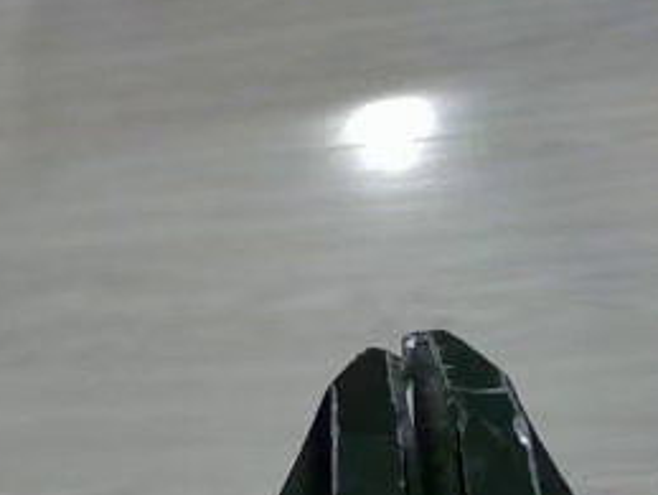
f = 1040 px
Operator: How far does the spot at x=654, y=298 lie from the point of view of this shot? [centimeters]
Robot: ~90.0 cm
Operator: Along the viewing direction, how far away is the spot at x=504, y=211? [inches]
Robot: ~37.9 in
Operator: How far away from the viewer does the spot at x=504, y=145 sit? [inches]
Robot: ~39.4 in
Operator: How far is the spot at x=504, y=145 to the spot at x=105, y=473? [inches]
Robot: ~18.6 in
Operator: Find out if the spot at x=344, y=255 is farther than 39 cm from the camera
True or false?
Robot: True
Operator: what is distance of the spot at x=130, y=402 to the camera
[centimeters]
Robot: ~91.9 cm
